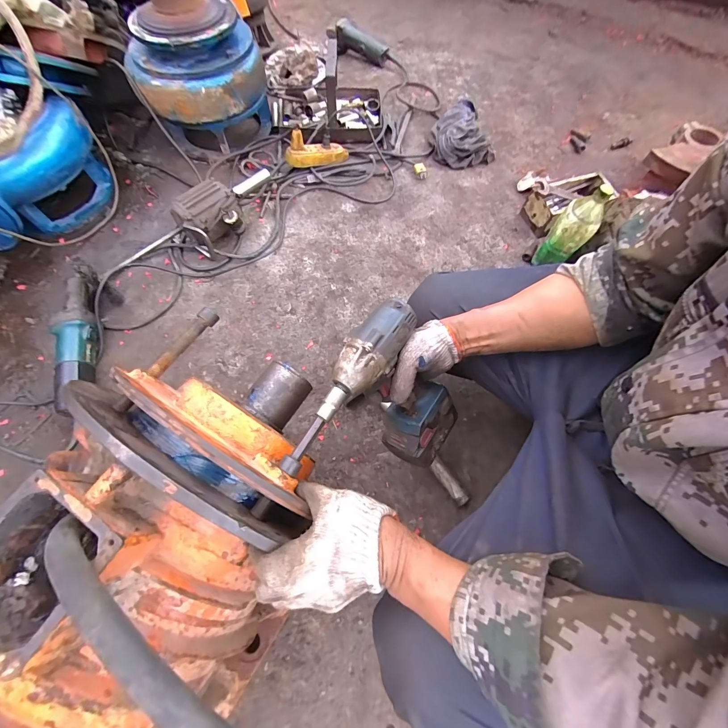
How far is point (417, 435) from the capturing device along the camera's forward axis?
18.75 inches

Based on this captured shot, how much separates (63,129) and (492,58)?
1271mm

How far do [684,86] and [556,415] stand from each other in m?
1.446

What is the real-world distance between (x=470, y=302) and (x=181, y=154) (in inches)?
38.91

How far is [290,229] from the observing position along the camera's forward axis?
897mm

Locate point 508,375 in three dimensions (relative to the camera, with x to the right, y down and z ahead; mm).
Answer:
(215, 17, 488)

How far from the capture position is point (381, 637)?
0.353m

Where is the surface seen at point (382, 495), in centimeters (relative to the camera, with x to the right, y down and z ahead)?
(3.5, 25.0, 62.6)

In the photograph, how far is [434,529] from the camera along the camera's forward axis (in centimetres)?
59.9

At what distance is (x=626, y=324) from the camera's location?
37.8 cm

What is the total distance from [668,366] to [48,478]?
50.2cm

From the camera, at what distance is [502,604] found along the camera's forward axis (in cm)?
25.4

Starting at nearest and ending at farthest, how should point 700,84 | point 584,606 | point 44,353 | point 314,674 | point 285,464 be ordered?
point 584,606 → point 285,464 → point 314,674 → point 44,353 → point 700,84

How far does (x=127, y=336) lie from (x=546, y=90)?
56.67 inches

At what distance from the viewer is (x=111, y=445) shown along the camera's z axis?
0.885 feet

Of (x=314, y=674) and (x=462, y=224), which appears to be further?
(x=462, y=224)

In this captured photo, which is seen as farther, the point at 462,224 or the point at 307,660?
the point at 462,224

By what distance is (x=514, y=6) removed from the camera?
117.0 cm

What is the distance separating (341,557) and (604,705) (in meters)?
0.200

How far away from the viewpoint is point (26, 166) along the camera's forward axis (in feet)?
2.341

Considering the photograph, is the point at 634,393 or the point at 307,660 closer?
the point at 634,393

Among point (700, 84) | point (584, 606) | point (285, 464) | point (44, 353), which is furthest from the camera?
point (700, 84)

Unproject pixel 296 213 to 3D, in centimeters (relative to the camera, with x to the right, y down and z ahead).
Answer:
(-18.7, -41.9, 91.6)
